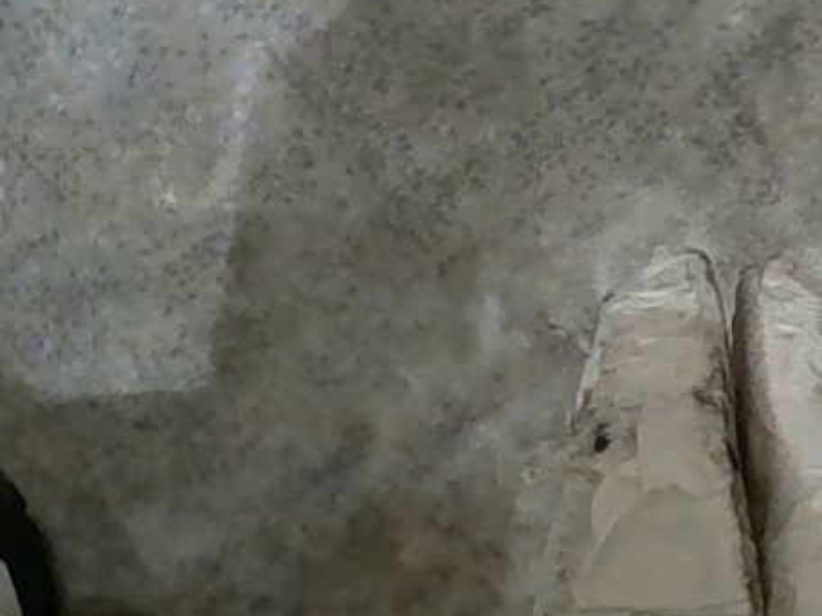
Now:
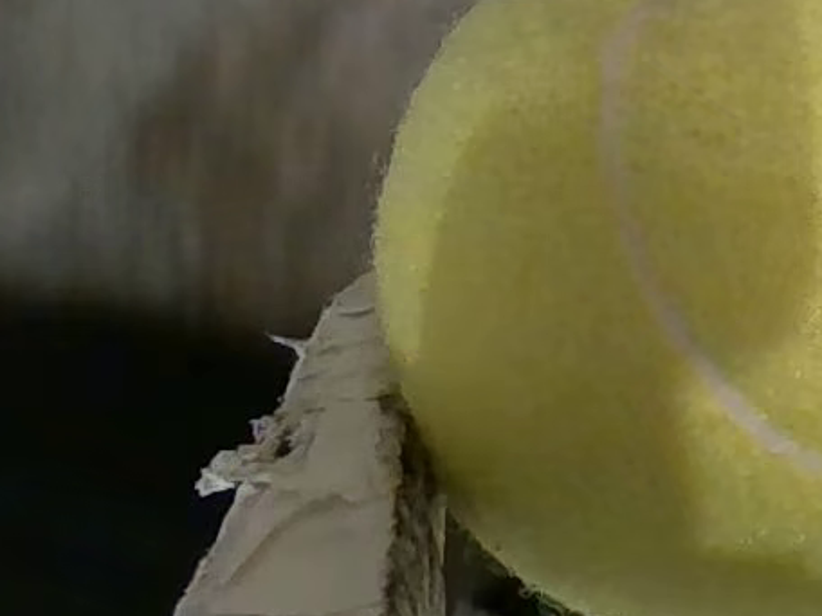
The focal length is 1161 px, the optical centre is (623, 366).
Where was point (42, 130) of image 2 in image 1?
[218, 487]
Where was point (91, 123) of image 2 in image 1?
[259, 486]
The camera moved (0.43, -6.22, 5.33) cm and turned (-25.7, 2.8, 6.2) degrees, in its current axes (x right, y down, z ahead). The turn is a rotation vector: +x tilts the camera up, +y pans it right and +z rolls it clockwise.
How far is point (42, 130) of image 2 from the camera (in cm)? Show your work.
In image 1: (218, 487)
Lens distortion: small
Without the rotation = (218, 487) rotated by (25.7, -2.8, -6.2) degrees = (118, -1)
Disparity in y = -1 − 130 = -131 px
Pixels from centre = -1 − 366 = -367 px
Depth = (focal length × move down − pixels from centre × move ahead) / disparity = (1161 × (-6.22) − (-367) × 5.33) / (-131) = (-7221.42 − (-1956.11)) / (-131) = -5265.31 / (-131) = 40.2 cm
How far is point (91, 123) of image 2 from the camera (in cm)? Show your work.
In image 1: (259, 486)
Lens distortion: small
Without the rotation = (259, 486) rotated by (25.7, -2.8, -6.2) degrees = (162, -7)
Disparity in y = -7 − 123 = -130 px
Pixels from centre = -7 − 366 = -373 px
Depth = (focal length × move down − pixels from centre × move ahead) / disparity = (1161 × (-6.22) − (-373) × 5.33) / (-130) = (-7221.42 − (-1988.09)) / (-130) = -5233.33 / (-130) = 40.3 cm
